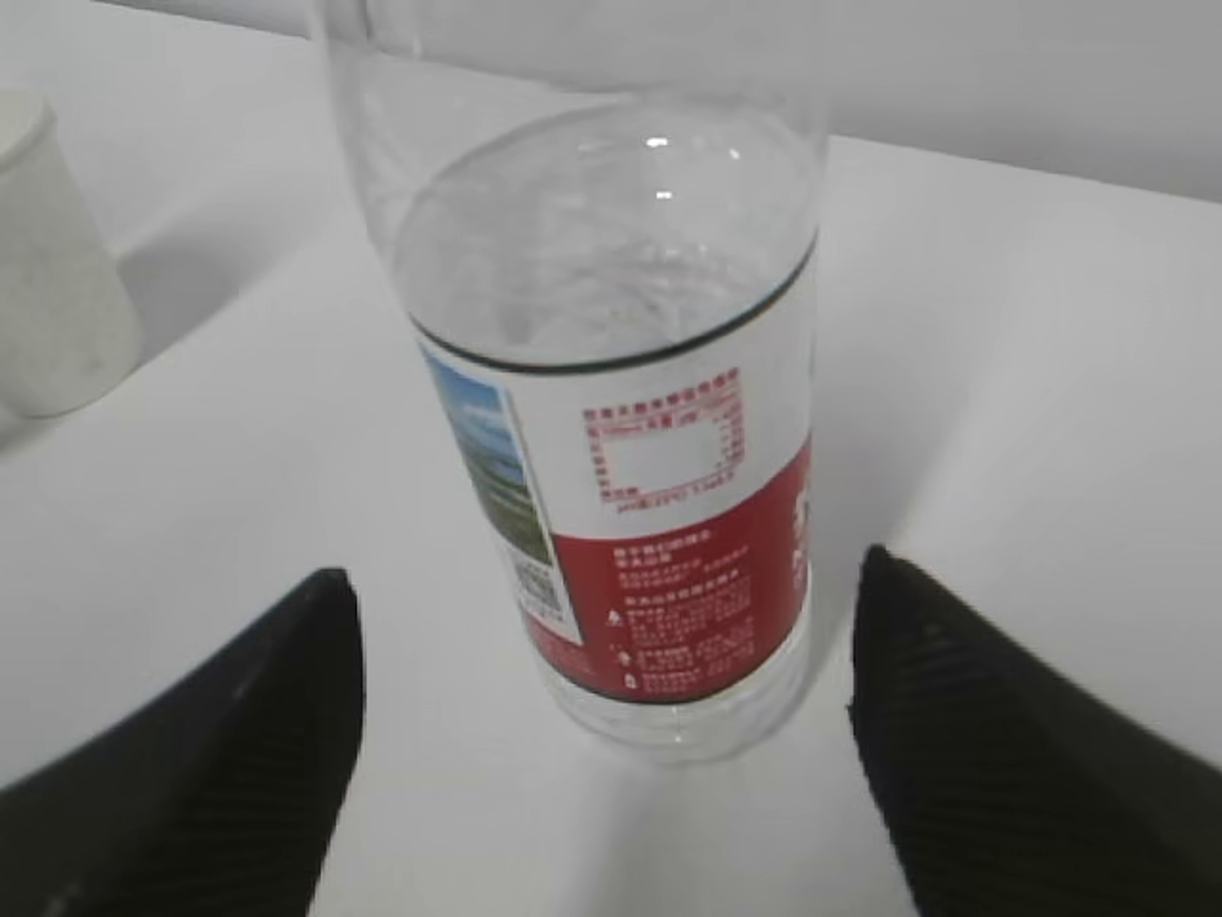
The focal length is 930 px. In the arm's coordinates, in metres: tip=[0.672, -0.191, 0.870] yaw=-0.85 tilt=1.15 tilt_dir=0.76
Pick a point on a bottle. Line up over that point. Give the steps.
Bottle: at (611, 423)
Spot straight below the gripper: (637, 865)
Offset right in the picture: about 0.001 m
Offset up in the picture: about 0.024 m
Picture right, in the arm's axes = (cos(yaw), sin(yaw)) = (cos(-0.85), sin(-0.85)) = (0.660, -0.751)
Picture up, in the arm's axes = (-sin(yaw), cos(yaw)) = (0.751, 0.660)
Move = offset right * picture right + offset up * picture up = 0.001 * (0.660, -0.751) + 0.024 * (0.751, 0.660) = (0.019, 0.015) m
Target = tip + move = (0.672, -0.191) + (0.019, 0.015) = (0.691, -0.176) m
Length of the move = sqrt(0.019^2 + 0.015^2) = 0.024 m
Already lined up (within 0.02 m)? 0.024 >= 0.02, so no
